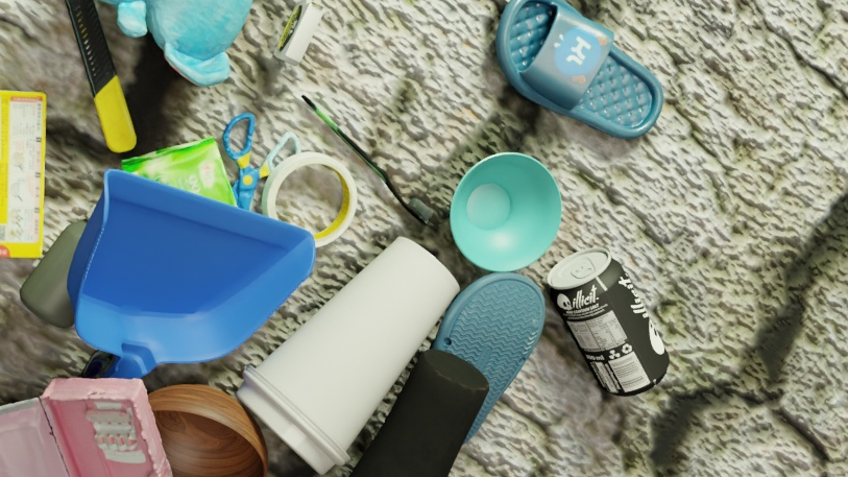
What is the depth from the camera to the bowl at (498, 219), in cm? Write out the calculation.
Edge pixels: (507, 152), (507, 272)
True size parallel to the image plane ≈ 12.3 cm
Apparent size = 272 - 152 = 120 px
Focal length ≈ 960 px
Depth = focal length * true size / apparent size = 960 * 12.3 / 120 = 98.4 cm
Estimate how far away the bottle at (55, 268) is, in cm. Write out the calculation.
Edge pixels: (73, 222), (60, 328)
True size parallel to the image plane ≈ 9.8 cm
Apparent size = sqrt((73 - 60)^2 + (328 - 222)^2) = 107 px
Depth = focal length * true size / apparent size = 960 * 9.8 / 107 = 87.9 cm
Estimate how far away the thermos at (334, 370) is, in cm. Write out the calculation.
Edge pixels: (439, 261), (276, 434)
True size parallel to the image plane ≈ 23.2 cm
Apparent size = sqrt((439 - 276)^2 + (434 - 261)^2) = 238 px
Depth = focal length * true size / apparent size = 960 * 23.2 / 238 = 93.6 cm
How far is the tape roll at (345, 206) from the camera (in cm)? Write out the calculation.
Edge pixels: (271, 171), (351, 222)
True size parallel to the image plane ≈ 9.3 cm
Apparent size = sqrt((351 - 271)^2 + (222 - 171)^2) = 95 px
Depth = focal length * true size / apparent size = 960 * 9.3 / 95 = 94.0 cm
